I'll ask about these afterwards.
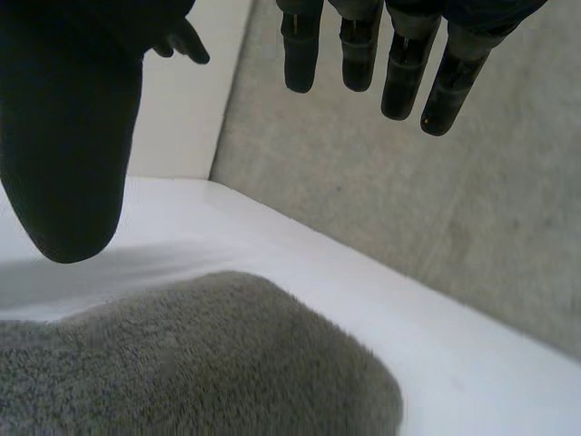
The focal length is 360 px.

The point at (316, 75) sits seventy-four centimetres from the camera.
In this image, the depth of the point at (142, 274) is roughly thirty-eight centimetres.
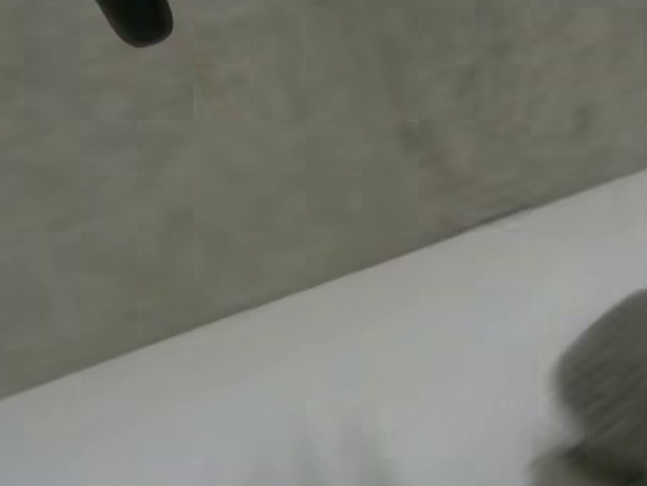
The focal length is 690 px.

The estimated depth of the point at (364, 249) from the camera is sixty-eight centimetres.
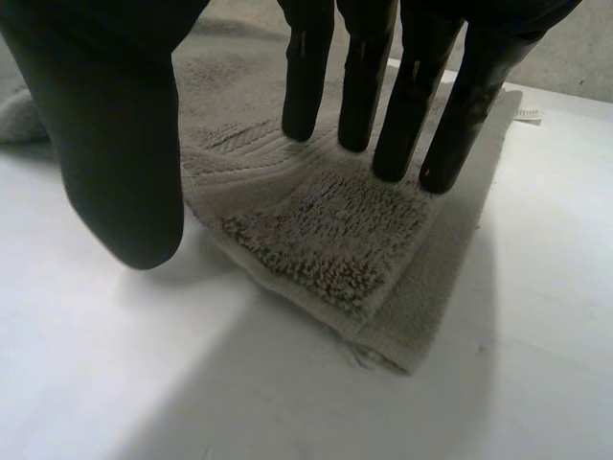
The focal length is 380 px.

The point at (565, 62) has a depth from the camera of fifty centimetres.
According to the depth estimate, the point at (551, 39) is fifty centimetres from the camera.
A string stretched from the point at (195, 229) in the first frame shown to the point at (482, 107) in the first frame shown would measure forty-nine centimetres.
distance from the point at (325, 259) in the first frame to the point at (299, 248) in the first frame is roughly five centimetres
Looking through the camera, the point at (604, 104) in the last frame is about forty-eight centimetres away.
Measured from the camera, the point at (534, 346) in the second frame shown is forty-one centimetres away.
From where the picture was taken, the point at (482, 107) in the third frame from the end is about fifty-six centimetres away.
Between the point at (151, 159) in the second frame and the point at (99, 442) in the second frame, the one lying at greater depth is the point at (151, 159) in the second frame.
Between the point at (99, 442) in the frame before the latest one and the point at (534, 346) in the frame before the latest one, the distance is twenty-nine centimetres.
